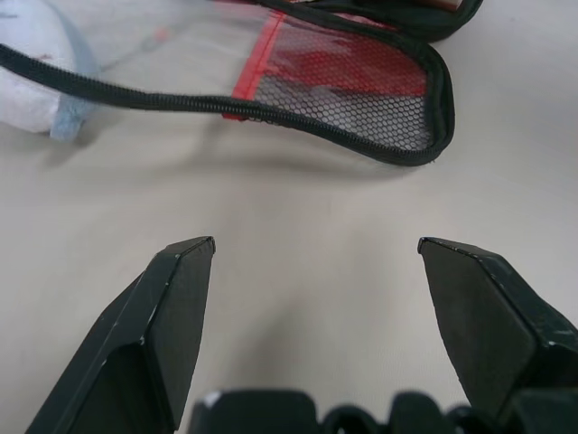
Camera distance of pixel (247,35)?
Options: 3.6 cm | 26.2 cm | 6.9 cm | 13.5 cm
26.2 cm
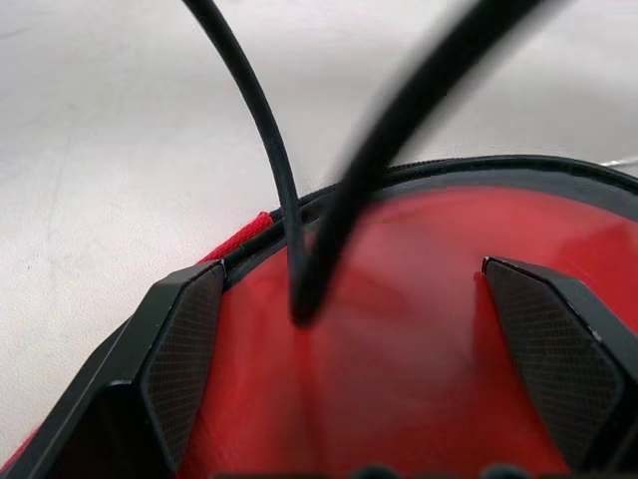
Camera distance of pixel (207,165)?
Options: 22.3 cm | 13.5 cm | 36.9 cm | 8.1 cm
13.5 cm
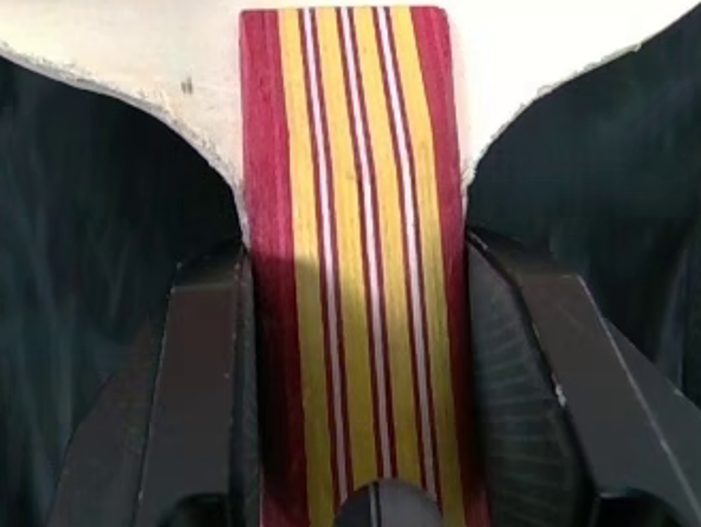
Camera distance of pixel (60,286)?
Options: 12.6 cm | 19.6 cm | 30.5 cm
12.6 cm
